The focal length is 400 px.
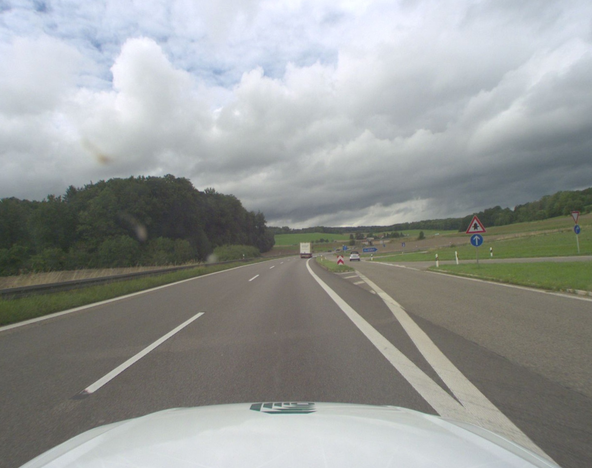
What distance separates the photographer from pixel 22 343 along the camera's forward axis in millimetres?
6630

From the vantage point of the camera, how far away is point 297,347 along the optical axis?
251 inches

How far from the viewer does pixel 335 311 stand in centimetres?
1024

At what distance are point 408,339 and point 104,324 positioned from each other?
642cm

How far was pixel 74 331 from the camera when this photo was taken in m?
7.70

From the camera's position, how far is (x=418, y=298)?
12.4 metres

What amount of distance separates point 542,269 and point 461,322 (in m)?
12.7

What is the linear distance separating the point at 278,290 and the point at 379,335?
30.6ft

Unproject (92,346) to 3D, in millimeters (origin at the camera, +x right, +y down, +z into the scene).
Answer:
(-3470, 1872, 6446)

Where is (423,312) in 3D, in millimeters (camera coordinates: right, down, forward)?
(3082, 1903, 9770)

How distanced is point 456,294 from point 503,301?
2059 millimetres

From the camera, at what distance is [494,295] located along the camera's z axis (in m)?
12.8

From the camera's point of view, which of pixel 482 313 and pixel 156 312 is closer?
pixel 482 313

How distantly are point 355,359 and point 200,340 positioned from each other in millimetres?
2905

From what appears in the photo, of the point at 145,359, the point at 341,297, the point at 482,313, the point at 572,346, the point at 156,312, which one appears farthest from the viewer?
the point at 341,297

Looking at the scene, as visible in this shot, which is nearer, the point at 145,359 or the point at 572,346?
the point at 145,359

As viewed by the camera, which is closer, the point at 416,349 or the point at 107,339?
the point at 416,349

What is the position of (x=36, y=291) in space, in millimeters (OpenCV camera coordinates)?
(-7288, 1587, 10636)

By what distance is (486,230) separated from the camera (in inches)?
919

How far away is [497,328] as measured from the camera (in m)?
7.60

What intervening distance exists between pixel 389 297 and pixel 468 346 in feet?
22.5

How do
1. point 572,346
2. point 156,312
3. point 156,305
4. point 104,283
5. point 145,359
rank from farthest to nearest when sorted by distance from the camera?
point 104,283
point 156,305
point 156,312
point 572,346
point 145,359

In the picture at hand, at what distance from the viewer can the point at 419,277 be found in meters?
21.5
